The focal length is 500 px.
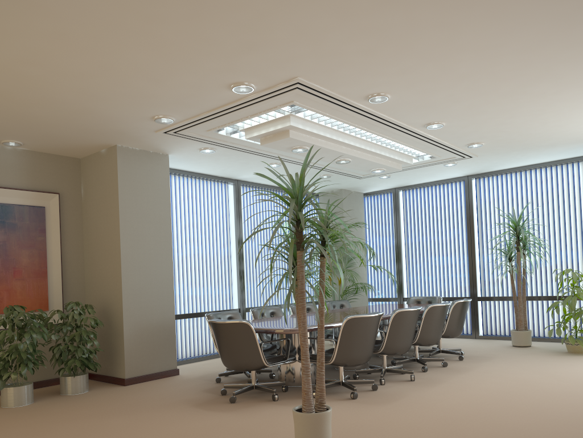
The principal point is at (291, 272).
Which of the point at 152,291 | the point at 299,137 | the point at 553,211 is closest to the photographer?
the point at 299,137

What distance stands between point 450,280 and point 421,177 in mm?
2068

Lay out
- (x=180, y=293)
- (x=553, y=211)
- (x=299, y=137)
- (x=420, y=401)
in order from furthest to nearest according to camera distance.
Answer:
(x=553, y=211), (x=180, y=293), (x=299, y=137), (x=420, y=401)

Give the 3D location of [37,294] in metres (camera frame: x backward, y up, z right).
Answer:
(-6.40, -0.28, -3.23)

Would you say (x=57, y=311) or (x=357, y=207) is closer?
(x=57, y=311)

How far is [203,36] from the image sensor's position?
3677 millimetres

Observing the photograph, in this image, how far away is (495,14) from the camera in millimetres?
3546

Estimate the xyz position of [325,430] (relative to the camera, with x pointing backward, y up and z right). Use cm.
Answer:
(-313, -98, 21)

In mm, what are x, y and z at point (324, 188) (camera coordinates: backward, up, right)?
(-10059, 1680, 656)

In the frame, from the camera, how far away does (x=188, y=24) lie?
350 cm

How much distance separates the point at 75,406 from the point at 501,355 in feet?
18.8

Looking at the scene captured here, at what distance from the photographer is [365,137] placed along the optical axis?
6618 millimetres

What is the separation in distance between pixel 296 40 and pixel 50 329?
4411mm

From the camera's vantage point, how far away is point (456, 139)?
6803mm

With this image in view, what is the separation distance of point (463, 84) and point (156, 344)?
4792 millimetres

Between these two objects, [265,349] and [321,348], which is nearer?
[321,348]

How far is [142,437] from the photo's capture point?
4104 mm

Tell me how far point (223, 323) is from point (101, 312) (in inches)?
95.3

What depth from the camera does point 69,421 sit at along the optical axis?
472cm

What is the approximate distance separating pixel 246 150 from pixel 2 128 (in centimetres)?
290

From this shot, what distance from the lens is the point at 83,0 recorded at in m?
3.16

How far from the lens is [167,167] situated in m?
6.93

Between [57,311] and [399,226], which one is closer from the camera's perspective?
[57,311]
